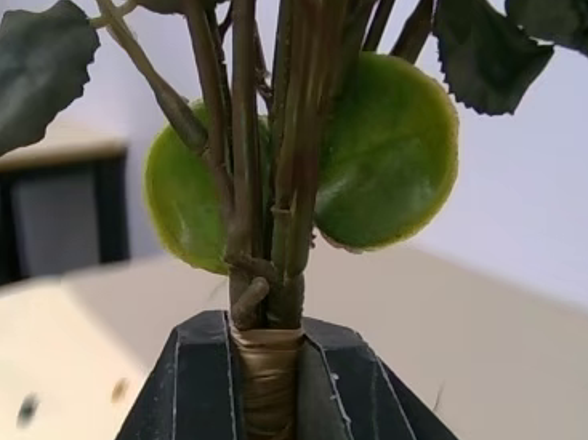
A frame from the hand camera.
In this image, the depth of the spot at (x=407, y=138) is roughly 93 millimetres.
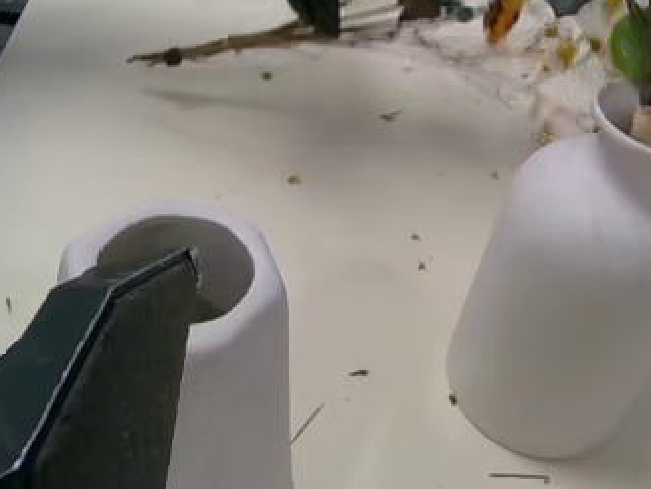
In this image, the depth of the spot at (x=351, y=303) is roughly 355 millimetres.
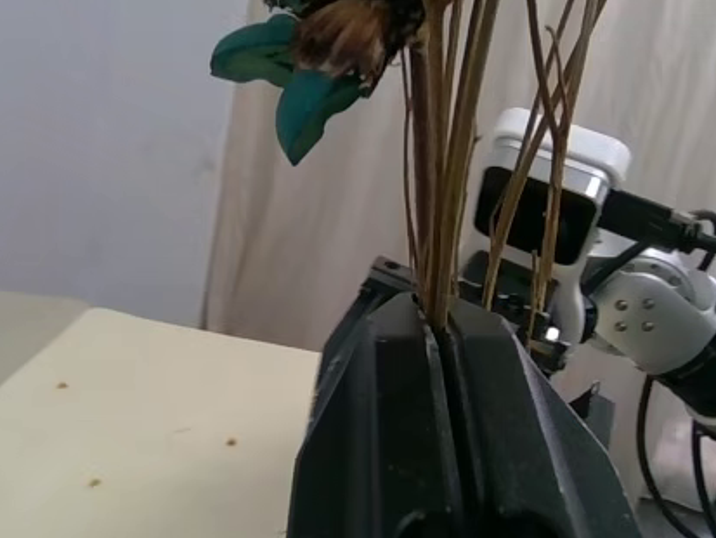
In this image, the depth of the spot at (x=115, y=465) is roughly 462 millimetres.
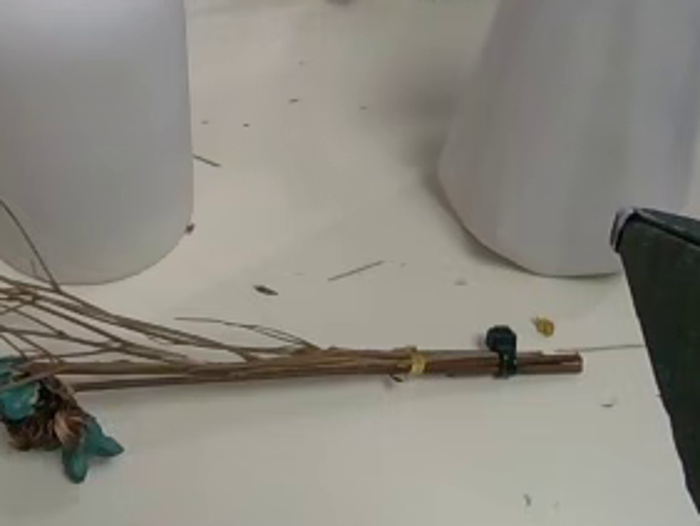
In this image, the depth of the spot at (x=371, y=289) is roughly 331 millimetres.
